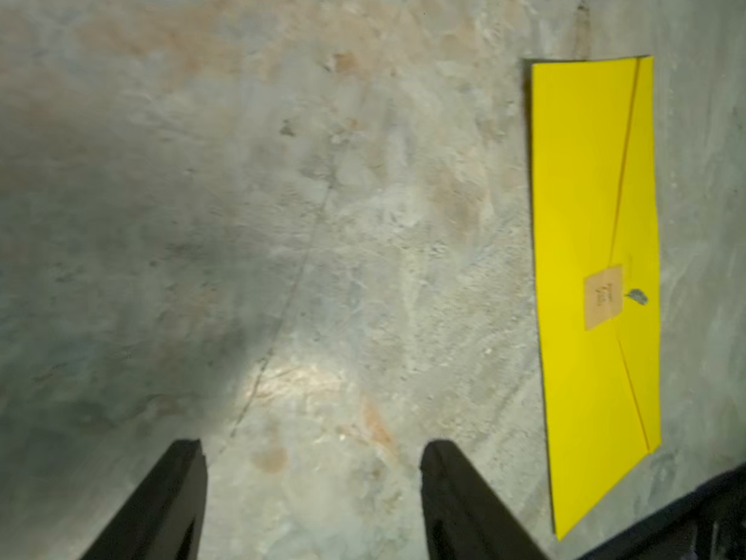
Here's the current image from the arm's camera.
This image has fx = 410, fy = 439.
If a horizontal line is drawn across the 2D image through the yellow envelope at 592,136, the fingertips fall below it.
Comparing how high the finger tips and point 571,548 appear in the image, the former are higher.
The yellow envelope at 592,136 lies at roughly 8.0 inches from the camera.
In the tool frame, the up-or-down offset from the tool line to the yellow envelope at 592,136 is 1.3 inches up.
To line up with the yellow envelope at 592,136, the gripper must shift right.
